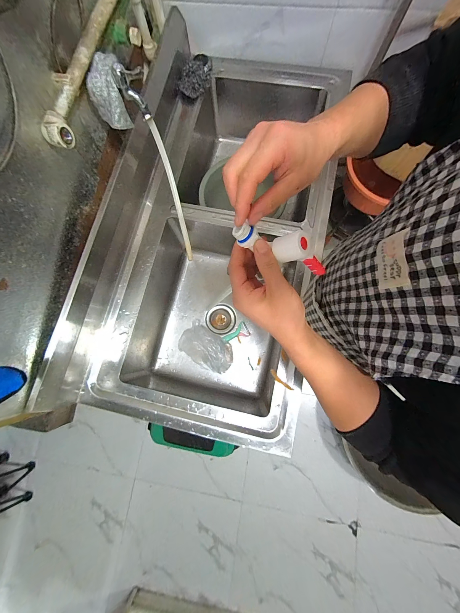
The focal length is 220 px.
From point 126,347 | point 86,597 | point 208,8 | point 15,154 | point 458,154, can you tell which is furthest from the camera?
point 86,597

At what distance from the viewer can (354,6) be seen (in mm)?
628

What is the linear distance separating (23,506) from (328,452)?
163.4 cm

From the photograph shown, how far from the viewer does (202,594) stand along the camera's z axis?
1.127m

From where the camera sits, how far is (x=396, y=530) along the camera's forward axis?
113.6cm

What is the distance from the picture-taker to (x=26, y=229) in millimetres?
434

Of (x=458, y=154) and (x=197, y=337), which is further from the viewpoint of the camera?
(x=197, y=337)

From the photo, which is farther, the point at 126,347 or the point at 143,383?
the point at 143,383

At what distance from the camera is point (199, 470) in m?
1.244

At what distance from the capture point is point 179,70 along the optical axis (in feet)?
2.389

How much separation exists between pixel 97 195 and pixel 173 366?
23.27 inches

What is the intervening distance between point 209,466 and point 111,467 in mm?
539

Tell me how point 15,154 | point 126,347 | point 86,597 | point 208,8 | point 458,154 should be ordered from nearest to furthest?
point 458,154, point 15,154, point 126,347, point 208,8, point 86,597

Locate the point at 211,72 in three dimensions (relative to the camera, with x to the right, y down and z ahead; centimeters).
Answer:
(-6.3, -80.0, 76.6)

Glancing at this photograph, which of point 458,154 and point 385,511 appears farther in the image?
point 385,511

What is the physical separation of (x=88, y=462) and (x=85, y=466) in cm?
2.4

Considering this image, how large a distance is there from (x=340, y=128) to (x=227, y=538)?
5.586 feet

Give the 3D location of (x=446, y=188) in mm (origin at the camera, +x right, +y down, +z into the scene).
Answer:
(204, -111, 211)

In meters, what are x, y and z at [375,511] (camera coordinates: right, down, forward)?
(0.765, 1.077, 1.176)

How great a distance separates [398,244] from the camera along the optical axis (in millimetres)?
246

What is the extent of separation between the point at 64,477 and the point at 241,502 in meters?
0.967

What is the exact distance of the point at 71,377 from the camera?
561 mm

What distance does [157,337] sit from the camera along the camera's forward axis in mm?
826
